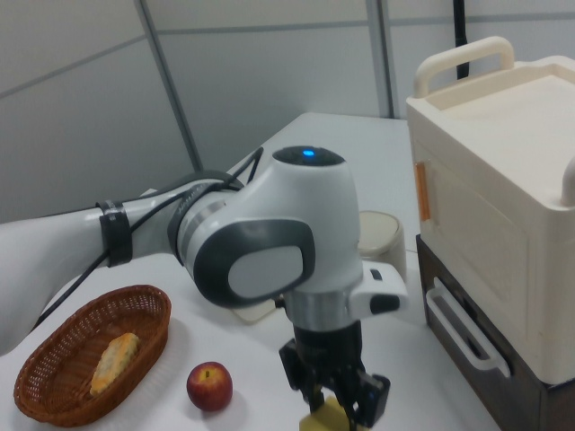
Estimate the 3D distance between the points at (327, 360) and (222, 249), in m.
0.19
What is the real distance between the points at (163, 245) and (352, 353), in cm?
23.2
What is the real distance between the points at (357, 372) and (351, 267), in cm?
13.6
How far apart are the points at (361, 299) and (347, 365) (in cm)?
8.5
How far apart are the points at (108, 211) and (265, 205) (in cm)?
16.7
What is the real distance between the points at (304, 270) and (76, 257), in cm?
21.8
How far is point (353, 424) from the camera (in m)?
0.63
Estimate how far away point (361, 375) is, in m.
0.60
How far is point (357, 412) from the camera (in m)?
0.62
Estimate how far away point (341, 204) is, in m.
0.51
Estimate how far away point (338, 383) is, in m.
0.60
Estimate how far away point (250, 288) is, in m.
0.48
